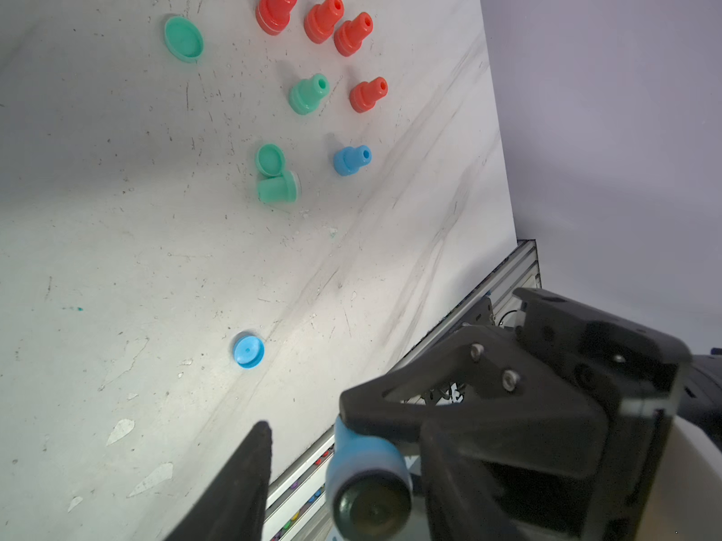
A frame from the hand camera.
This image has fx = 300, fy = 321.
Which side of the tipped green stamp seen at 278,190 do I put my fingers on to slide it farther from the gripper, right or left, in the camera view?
right
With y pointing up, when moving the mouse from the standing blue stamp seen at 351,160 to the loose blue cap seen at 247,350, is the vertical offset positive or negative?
negative
